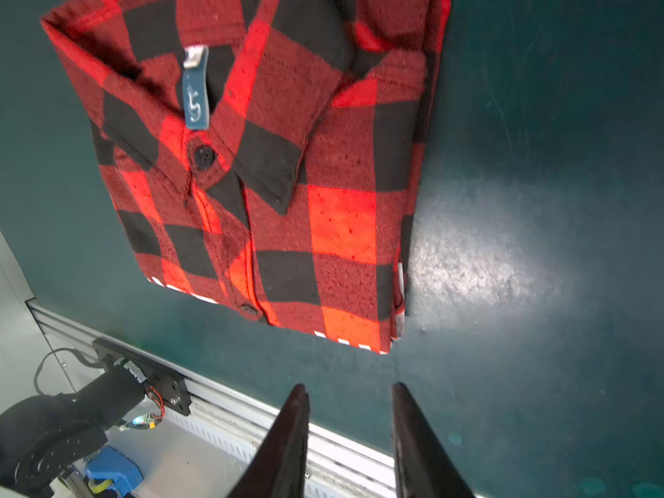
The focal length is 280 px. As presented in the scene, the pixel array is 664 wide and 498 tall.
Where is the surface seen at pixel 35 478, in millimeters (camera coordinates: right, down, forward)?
(-310, 225, 309)

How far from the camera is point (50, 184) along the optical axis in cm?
34.9

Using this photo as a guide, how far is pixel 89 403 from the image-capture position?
0.363 m

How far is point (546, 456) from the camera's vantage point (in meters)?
0.188

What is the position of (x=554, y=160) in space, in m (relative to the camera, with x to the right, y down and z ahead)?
(0.106, -0.039, 0.128)

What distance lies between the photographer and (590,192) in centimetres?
12.6

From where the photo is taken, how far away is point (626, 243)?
127 mm

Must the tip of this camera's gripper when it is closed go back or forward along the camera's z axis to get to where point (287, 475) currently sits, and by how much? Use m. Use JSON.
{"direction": "back", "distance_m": 0.020}

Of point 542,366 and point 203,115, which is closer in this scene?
point 203,115

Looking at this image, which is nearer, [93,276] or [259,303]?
[259,303]

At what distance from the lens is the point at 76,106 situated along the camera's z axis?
0.271 m

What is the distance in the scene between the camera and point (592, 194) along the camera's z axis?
0.414ft

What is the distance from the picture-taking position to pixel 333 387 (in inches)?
10.20

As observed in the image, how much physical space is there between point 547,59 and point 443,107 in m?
0.044

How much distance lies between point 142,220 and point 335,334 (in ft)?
0.586

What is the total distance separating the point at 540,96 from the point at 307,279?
14.4 centimetres

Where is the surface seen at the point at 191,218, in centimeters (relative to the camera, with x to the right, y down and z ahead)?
(-9.5, -2.0, 19.2)

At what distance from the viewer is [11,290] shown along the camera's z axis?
1.719ft

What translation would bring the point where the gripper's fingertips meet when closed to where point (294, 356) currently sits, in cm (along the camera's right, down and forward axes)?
(-3.6, 4.7, 17.1)

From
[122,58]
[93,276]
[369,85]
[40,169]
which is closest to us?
[369,85]

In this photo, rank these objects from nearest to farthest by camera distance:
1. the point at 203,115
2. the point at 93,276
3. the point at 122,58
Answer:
the point at 203,115 → the point at 122,58 → the point at 93,276

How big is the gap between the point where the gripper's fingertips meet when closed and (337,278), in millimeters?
73

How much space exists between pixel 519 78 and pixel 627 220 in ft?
0.260

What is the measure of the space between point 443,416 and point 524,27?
23.2cm

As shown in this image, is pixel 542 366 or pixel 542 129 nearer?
pixel 542 129

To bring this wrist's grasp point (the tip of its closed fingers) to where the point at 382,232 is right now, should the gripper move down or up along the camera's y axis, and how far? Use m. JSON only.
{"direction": "up", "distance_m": 0.056}

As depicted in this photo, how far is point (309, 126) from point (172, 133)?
8.6 centimetres
